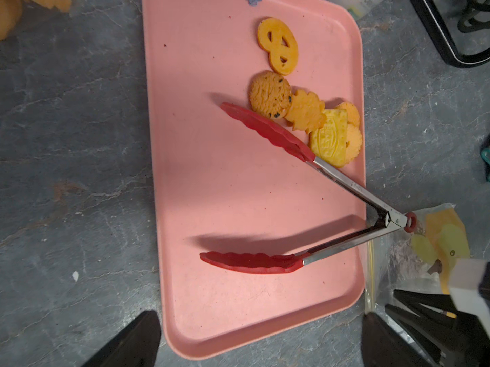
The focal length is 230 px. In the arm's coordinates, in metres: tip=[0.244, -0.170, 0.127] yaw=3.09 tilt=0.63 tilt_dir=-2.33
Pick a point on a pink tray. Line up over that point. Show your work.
Pink tray: at (242, 199)
Going straight down, the gripper lands at: (203, 261)
Gap right in the image ≈ 0.038 m
Gap up in the image ≈ 0.048 m
Image right, in the arm's axes = (cos(yaw), sin(yaw)) = (cos(3.09), sin(3.09)) = (-0.999, 0.052)
Image up, in the arm's axes = (-sin(yaw), cos(yaw)) = (-0.052, -0.999)
Move = gap right × image right + gap up × image up = 0.038 × (-0.999, 0.052) + 0.048 × (-0.052, -0.999) = (-0.040, -0.046) m
Goal = tip + move = (0.244, -0.170) + (-0.040, -0.046) = (0.204, -0.216) m
Distance to move = √((-0.040)² + (-0.046)²) = 0.061 m
Already lined up (within 0.02 m)? 0.061 ≥ 0.02, so no
